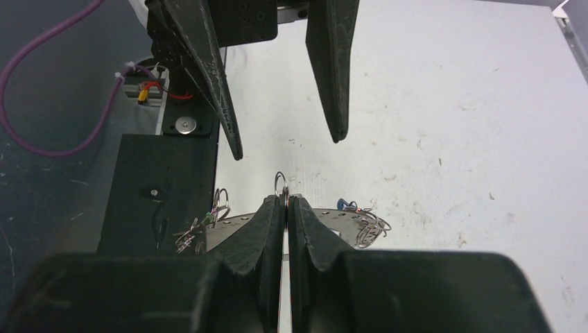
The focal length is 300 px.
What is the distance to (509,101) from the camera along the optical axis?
21.47 inches

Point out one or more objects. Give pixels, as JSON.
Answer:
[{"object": "small split ring", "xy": [280, 184]}]

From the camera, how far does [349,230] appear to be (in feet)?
0.615

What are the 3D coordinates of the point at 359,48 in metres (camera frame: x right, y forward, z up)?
(0.124, 0.552, 0.217)

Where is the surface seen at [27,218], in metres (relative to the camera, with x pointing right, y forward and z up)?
(-0.328, 0.368, -0.065)

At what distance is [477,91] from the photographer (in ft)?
1.787

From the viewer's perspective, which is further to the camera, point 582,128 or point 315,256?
point 582,128

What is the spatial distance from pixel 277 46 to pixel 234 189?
0.274 m

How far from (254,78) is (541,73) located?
0.563 meters

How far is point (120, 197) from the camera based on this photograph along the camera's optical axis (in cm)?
38.8

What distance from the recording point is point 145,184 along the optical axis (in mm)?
398

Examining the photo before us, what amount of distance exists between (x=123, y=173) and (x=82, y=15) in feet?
0.980

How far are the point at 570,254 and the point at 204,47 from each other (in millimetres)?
576

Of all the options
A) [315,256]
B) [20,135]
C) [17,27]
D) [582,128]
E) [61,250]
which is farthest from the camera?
[582,128]

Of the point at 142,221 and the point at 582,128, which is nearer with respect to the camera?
the point at 142,221

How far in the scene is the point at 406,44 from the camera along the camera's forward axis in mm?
571

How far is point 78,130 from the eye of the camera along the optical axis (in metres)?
0.420

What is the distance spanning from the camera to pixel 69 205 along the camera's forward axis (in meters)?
0.379
